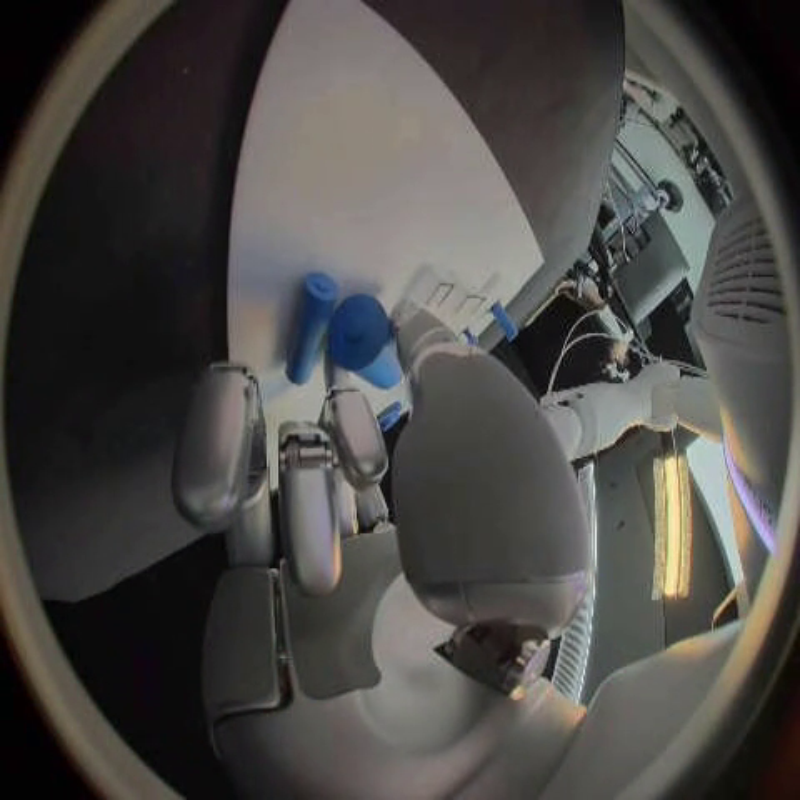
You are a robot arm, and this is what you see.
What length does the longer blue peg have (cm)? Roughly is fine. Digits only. 5
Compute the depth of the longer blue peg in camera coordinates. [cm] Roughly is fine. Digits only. 9
